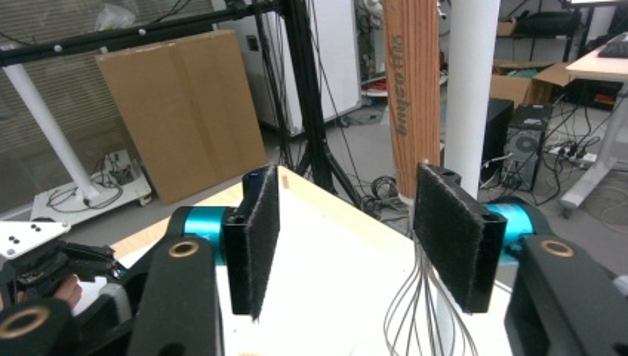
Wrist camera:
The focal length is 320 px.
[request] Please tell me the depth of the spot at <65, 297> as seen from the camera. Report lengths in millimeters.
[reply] Approximately 416mm
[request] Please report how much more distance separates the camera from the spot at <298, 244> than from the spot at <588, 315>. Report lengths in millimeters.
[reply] Approximately 529mm
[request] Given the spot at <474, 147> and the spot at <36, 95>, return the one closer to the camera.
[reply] The spot at <474, 147>
